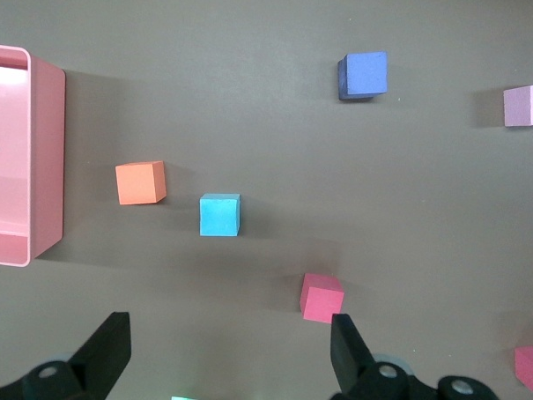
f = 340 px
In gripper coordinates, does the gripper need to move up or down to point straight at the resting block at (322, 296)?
Down
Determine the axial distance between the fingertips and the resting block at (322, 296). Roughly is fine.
38 centimeters
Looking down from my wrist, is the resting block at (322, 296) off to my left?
Nope
